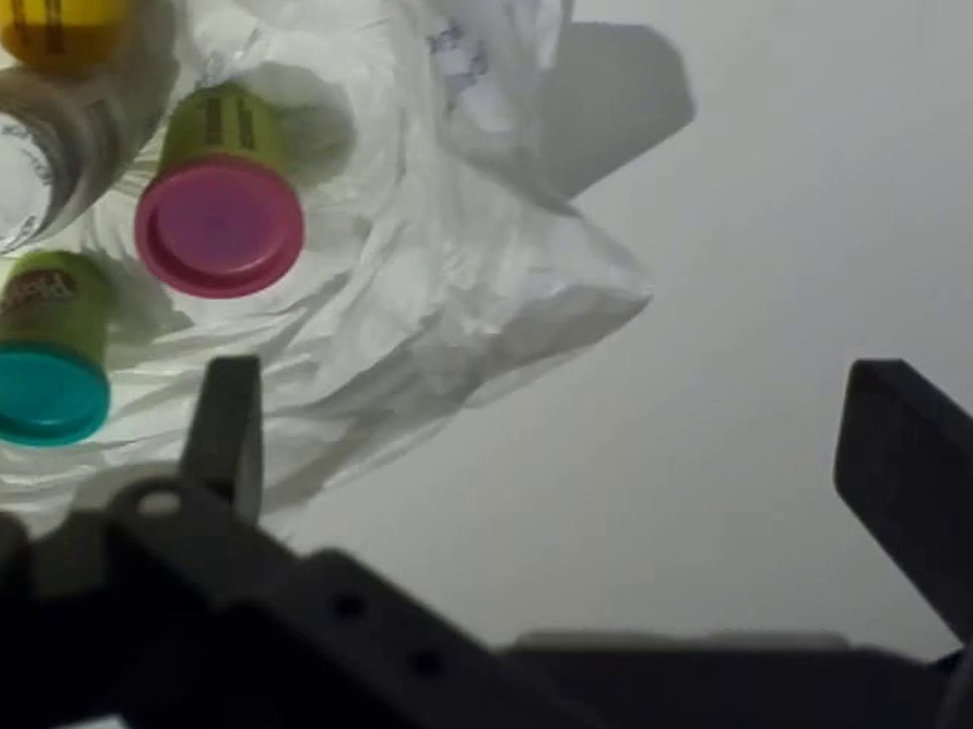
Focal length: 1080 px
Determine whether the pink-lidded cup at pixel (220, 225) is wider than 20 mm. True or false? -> True
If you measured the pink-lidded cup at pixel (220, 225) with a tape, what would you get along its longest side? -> 65 mm
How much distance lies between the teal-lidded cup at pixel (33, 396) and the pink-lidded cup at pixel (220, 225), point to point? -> 100 mm
